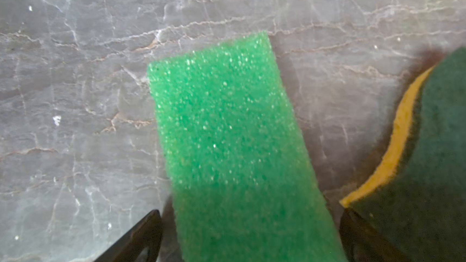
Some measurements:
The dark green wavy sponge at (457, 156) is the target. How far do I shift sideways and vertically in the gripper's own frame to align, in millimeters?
right: 102 mm, then up: 32 mm
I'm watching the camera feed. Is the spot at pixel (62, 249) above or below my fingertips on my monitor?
below
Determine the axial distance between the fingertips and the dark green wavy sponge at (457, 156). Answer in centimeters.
0.8 cm
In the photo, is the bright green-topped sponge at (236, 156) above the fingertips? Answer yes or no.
yes
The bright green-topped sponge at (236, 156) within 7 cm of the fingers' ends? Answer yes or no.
yes
